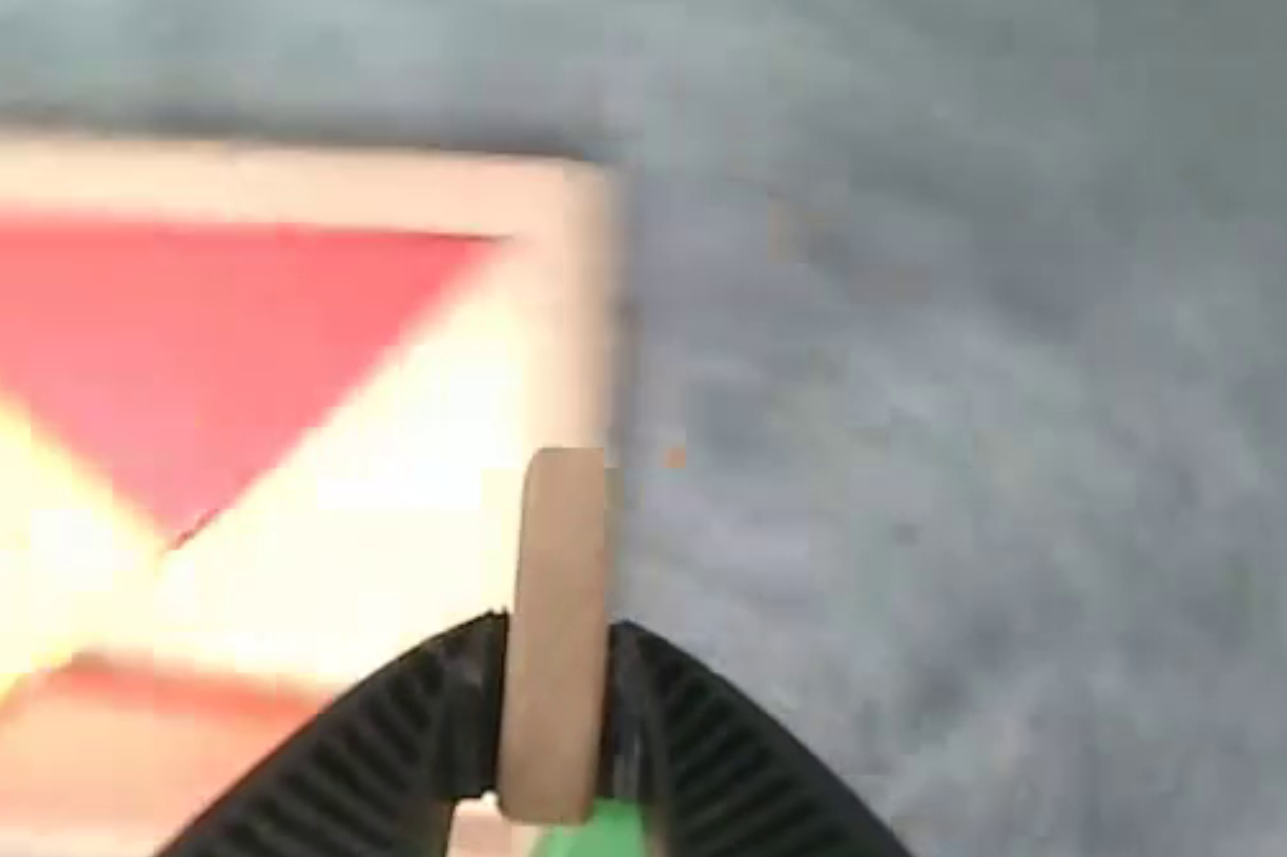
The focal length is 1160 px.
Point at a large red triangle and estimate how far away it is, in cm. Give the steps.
Pixel: (180, 351)
Opposite edges: (137, 503), (150, 224)
Apparent size = sqrt((150 - 137)**2 + (503 - 224)**2) = 279 px
Physical size ~ 4.4 cm
Depth = focal length * physical size / apparent size = 1160 * 4.4 / 279 = 18.3 cm
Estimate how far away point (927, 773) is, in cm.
20.1
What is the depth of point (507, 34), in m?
0.156
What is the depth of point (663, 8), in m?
0.154
